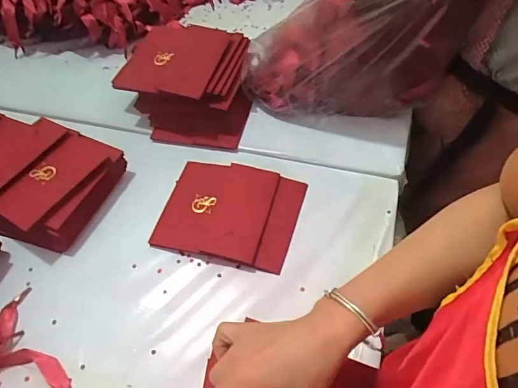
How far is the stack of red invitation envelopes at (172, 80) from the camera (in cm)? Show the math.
Edges: (112, 87), (241, 88)
Real size: about 19.4 cm
Size in pixels = sqrt((241 - 112)^2 + (88 - 87)^2) = 129 px
Focal length: about 400 px
Distance from the camera = focal length * real size / size in pixels = 400 * 19.4 / 129 = 60.2 cm
